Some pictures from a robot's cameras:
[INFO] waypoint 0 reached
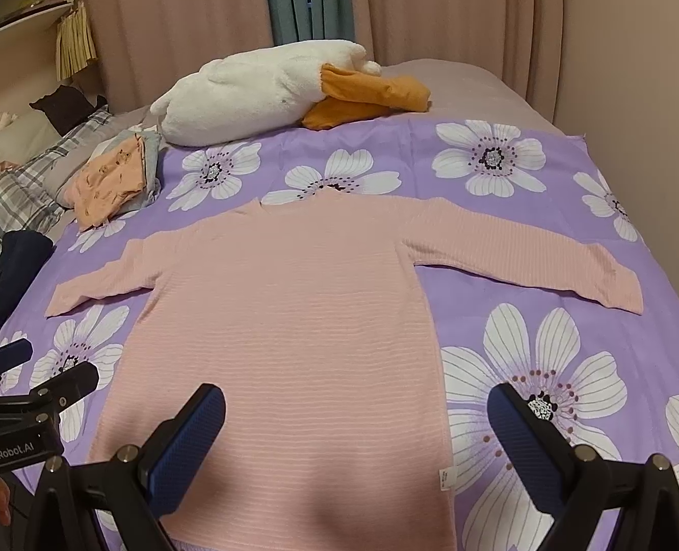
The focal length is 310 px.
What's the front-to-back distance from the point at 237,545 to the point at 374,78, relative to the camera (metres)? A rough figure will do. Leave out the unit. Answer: 0.38
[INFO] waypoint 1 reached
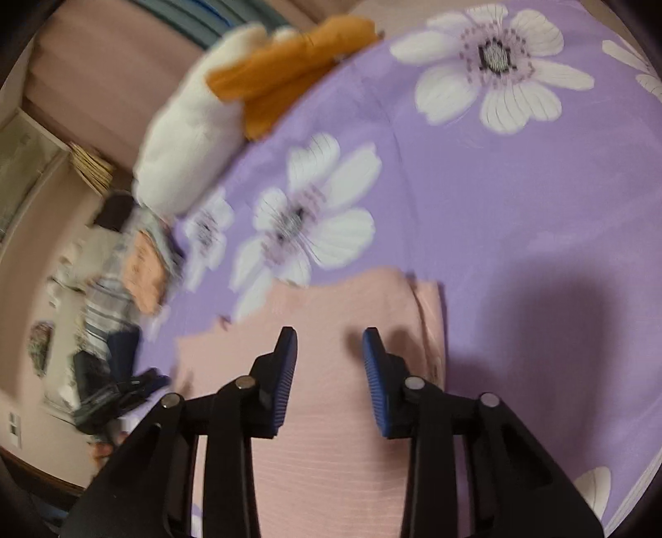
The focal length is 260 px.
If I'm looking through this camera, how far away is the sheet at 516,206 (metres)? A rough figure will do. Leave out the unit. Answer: 0.13
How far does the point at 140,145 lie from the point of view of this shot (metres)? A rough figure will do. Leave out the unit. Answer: 1.08
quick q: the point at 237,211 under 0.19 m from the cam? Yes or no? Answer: no
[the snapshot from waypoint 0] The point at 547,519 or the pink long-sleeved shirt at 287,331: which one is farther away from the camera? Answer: pink long-sleeved shirt at 287,331
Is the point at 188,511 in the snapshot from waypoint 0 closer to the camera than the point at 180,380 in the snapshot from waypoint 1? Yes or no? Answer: yes
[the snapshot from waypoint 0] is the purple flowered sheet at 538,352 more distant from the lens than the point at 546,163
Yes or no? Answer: no
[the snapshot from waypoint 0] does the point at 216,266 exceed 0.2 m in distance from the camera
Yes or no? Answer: yes
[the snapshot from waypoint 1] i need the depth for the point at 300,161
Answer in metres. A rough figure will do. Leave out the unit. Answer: 0.34
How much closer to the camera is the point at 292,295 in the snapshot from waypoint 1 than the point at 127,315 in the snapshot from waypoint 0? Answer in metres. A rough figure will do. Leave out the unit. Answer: 0.15
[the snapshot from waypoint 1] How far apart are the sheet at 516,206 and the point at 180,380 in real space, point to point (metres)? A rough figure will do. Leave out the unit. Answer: 0.47
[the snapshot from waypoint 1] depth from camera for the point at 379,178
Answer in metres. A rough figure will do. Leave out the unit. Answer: 0.24
